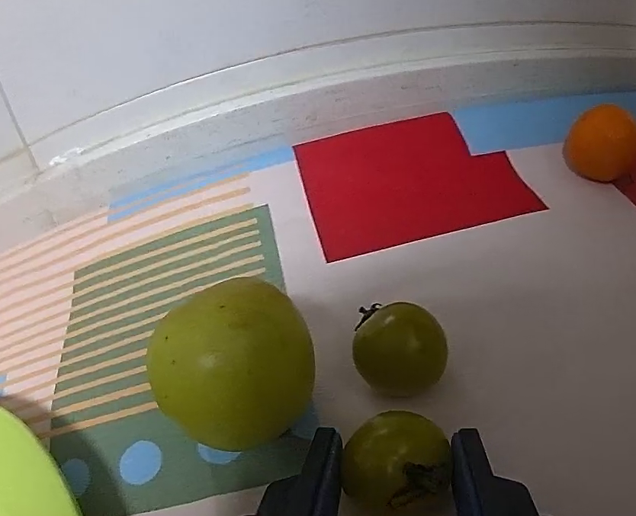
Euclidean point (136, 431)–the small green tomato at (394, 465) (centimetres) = 9.9
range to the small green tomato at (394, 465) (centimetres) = 9.8
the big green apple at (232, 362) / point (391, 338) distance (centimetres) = 4.7
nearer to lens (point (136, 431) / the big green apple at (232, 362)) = big green apple at (232, 362)
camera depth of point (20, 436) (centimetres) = 13.3
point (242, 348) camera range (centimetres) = 11.7
